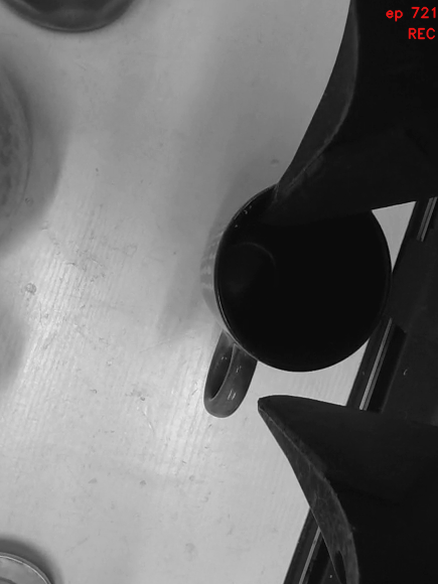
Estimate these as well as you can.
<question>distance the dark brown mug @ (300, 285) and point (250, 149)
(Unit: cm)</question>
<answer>8.1</answer>
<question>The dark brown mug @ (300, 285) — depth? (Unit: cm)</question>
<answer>19.2</answer>
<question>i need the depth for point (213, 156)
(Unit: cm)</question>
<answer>21.3</answer>
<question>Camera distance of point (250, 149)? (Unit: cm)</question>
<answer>21.7</answer>
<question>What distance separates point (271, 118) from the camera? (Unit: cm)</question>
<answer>21.8</answer>
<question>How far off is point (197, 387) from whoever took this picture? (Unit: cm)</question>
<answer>22.1</answer>
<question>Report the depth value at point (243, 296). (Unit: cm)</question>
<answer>21.3</answer>
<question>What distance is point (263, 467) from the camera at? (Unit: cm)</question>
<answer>23.4</answer>
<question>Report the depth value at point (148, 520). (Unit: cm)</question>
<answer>22.1</answer>
